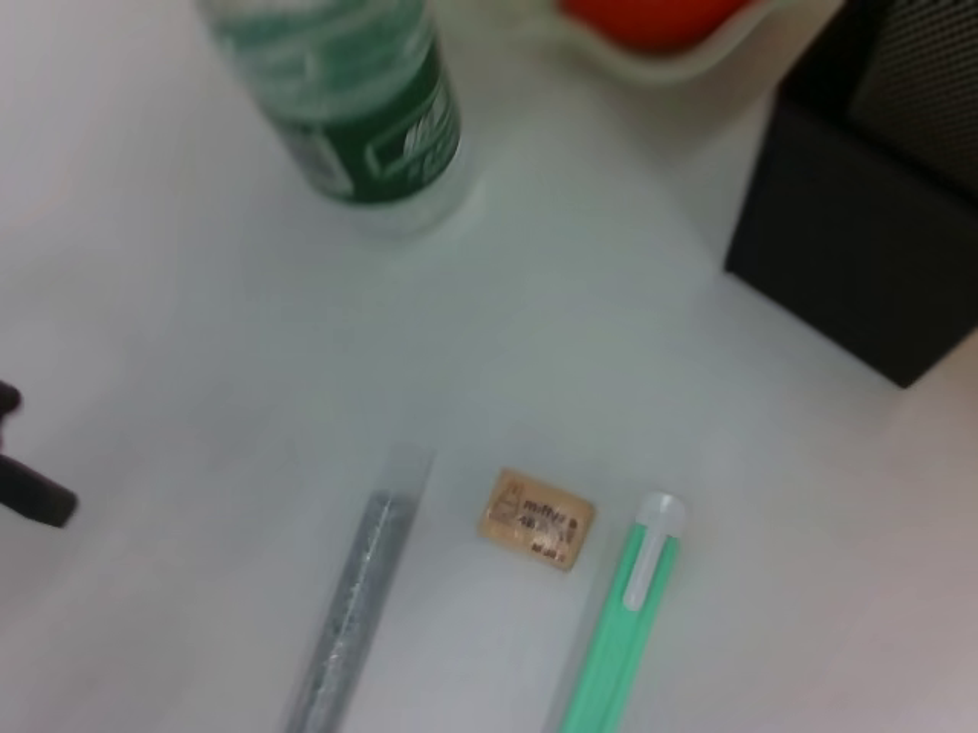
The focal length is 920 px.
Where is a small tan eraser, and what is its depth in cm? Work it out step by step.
Pixel: (531, 518)
Edge pixels: (490, 499), (585, 539)
Apparent size = √((585 − 490)² + (539 − 499)²) = 103 px
Actual size ≈ 3.1 cm
Distance = focal length × actual size ÷ apparent size = 920 × 3.1 ÷ 103 = 27.7 cm
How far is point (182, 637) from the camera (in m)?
0.292
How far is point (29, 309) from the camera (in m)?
0.337
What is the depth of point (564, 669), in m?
0.277
